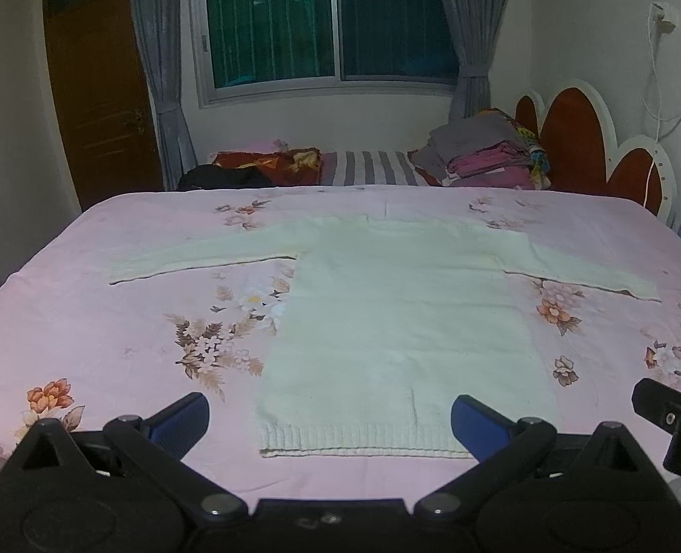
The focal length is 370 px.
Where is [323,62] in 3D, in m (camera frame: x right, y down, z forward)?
(-0.100, -1.353, 2.059)

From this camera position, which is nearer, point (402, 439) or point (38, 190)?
point (402, 439)

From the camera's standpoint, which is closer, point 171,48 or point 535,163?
point 535,163

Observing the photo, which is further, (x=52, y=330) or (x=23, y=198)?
(x=23, y=198)

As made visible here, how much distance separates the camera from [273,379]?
0.441 metres

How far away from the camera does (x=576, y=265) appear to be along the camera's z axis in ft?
2.127

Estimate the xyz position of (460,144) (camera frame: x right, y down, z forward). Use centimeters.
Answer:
(62.7, -70.3, 179.3)

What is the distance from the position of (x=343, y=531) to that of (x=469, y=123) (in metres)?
2.166

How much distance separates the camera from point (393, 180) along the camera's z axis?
1.809 meters

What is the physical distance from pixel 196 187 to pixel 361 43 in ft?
4.598

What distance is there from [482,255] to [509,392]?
332mm

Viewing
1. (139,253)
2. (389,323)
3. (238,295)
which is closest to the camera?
(389,323)

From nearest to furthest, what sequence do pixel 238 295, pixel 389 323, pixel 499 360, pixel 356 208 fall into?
pixel 499 360
pixel 389 323
pixel 238 295
pixel 356 208

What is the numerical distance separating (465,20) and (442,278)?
1.994m

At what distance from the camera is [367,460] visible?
0.345 m

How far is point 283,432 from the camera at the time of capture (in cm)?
37.4

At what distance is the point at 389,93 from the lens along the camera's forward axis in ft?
6.974

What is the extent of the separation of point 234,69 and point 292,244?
1.943m

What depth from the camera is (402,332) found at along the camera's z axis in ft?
1.674

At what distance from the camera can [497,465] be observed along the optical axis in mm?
71

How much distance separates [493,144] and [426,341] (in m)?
1.516

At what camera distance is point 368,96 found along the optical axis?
213.8 centimetres

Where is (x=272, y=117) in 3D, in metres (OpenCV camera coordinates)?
(-0.425, -1.025, 2.202)
